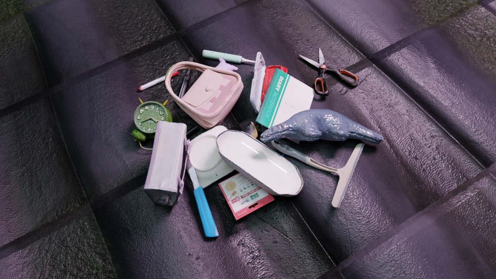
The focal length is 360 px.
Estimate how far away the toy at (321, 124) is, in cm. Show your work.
Opposite edges: (260, 135), (383, 137)
Physical size across the view ≈ 35.0 cm
Apparent size = √((383 − 260)² + (137 − 135)²) = 123 px
Depth = focal length × physical size ÷ apparent size = 360 × 35.0 ÷ 123 = 102.4 cm
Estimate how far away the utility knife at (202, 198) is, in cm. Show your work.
Opposite edges: (189, 167), (213, 237)
Physical size across the view ≈ 20.0 cm
Apparent size = √((213 − 189)² + (237 − 167)²) = 74 px
Depth = focal length × physical size ÷ apparent size = 360 × 20.0 ÷ 74 = 97.3 cm
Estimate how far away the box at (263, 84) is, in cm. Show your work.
Opposite edges: (286, 68), (255, 111)
Physical size across the view ≈ 17.0 cm
Apparent size = √((286 − 255)² + (111 − 68)²) = 53 px
Depth = focal length × physical size ÷ apparent size = 360 × 17.0 ÷ 53 = 115.5 cm
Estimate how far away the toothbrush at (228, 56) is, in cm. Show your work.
Opposite edges: (202, 53), (255, 62)
Physical size across the view ≈ 18.9 cm
Apparent size = √((255 − 202)² + (62 − 53)²) = 54 px
Depth = focal length × physical size ÷ apparent size = 360 × 18.9 ÷ 54 = 126.0 cm
